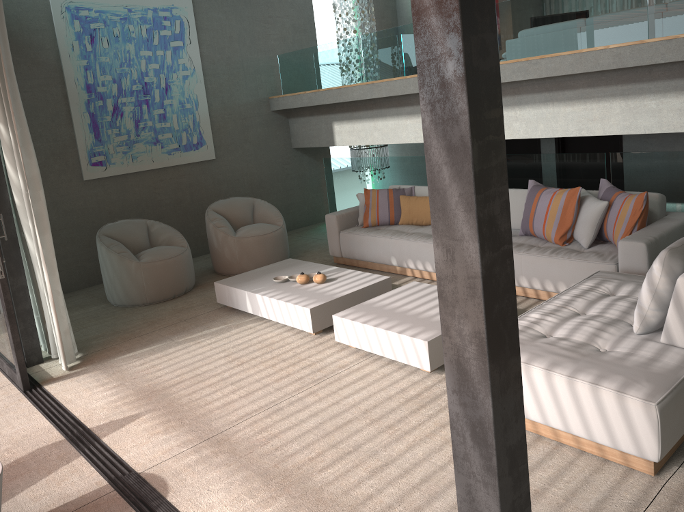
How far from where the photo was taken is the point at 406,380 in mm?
3865

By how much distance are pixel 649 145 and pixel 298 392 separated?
510 cm

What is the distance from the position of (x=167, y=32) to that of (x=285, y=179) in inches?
102

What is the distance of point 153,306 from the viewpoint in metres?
6.02

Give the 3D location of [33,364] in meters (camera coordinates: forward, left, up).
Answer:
(4.85, 2.44, -0.85)

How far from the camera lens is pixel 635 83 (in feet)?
16.5

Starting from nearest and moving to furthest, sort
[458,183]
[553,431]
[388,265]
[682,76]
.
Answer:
[458,183] → [553,431] → [682,76] → [388,265]

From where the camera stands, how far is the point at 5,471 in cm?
343

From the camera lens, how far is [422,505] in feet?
8.91

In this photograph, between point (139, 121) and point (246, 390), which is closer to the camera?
point (246, 390)

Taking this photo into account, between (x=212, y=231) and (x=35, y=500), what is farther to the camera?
(x=212, y=231)

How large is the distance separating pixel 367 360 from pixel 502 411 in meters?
2.89

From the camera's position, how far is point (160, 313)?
578 centimetres

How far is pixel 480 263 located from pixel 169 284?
528 cm

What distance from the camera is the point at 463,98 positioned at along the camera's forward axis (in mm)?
1173

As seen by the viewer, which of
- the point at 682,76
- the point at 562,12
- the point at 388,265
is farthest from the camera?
the point at 388,265

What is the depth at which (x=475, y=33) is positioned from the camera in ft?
3.82

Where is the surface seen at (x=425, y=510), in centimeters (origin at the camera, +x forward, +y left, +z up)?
(268, -36, -109)

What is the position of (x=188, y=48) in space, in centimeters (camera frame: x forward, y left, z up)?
(748, 195, 263)

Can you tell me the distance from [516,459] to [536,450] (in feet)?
5.72

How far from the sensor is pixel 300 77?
812 centimetres

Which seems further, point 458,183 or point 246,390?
point 246,390

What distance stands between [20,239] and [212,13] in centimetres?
430
